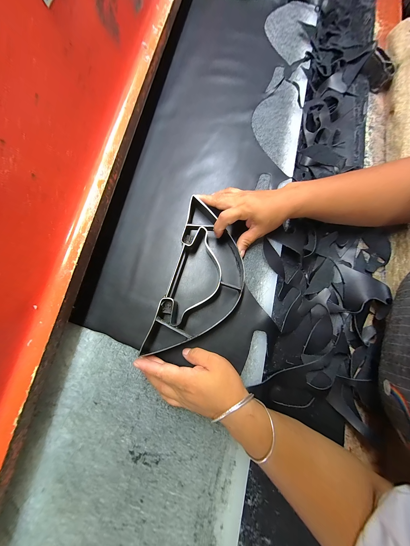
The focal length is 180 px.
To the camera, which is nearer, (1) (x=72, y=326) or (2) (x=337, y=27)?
(1) (x=72, y=326)

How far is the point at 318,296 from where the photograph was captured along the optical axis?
1.041 ft

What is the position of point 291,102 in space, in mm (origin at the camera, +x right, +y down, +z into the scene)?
(190, -377, 387)

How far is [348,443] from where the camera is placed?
26.7 centimetres

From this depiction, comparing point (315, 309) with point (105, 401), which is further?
point (315, 309)

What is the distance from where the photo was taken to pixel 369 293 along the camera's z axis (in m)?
0.284

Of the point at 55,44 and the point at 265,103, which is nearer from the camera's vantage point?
the point at 55,44

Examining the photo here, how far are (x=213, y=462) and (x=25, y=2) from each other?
1.884 ft

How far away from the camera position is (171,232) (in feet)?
1.079

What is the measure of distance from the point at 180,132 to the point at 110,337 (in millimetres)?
423

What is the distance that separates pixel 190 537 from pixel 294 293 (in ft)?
1.249

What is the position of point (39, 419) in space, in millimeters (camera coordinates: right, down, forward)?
(-253, 225, 269)

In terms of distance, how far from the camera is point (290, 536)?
0.829 ft

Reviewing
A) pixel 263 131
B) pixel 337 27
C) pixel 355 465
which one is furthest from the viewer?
pixel 337 27

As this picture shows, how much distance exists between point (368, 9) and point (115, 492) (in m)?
1.131

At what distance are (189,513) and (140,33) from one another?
0.789 m

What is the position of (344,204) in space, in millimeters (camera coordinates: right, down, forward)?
(213, -105, 268)

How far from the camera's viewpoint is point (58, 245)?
249 mm

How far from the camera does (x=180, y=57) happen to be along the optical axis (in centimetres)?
40.8

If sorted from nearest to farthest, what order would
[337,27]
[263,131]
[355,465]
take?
[355,465] < [263,131] < [337,27]

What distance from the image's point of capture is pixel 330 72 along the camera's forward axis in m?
0.401

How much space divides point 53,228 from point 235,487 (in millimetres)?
436

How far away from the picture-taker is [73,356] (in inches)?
11.44
